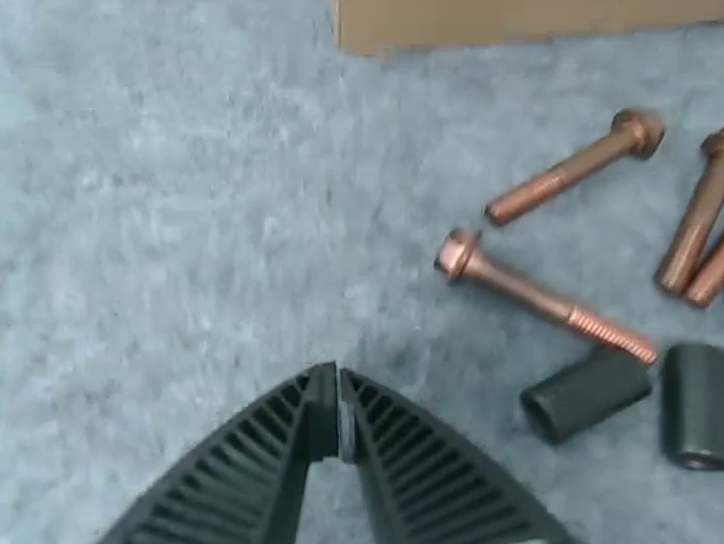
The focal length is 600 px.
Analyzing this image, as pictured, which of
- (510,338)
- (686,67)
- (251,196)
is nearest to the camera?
(510,338)

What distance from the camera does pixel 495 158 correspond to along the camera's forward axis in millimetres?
227

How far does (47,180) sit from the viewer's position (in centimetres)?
21.4

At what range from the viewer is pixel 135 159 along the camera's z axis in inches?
8.68

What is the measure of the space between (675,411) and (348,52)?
179mm

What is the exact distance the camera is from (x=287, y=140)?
227mm

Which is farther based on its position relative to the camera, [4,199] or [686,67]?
[686,67]

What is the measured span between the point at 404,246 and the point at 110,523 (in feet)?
0.397

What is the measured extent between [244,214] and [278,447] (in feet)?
0.402

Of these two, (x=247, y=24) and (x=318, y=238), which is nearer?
(x=318, y=238)

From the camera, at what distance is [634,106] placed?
24.3cm

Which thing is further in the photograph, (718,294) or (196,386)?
(718,294)

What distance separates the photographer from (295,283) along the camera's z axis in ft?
0.653

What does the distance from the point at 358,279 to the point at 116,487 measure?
94 mm

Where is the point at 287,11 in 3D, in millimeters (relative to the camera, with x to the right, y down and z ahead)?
(-32, -111, 260)

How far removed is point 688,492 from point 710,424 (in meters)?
0.022

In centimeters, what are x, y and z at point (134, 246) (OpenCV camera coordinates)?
(-7.6, -0.9, 20.3)

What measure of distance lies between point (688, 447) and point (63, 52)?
0.261 meters

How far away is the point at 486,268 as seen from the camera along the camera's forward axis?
0.191 m

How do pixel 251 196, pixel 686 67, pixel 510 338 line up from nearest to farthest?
pixel 510 338, pixel 251 196, pixel 686 67

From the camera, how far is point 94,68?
0.240m

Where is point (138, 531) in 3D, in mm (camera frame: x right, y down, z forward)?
(-31, 35, 83)

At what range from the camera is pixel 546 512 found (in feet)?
0.279
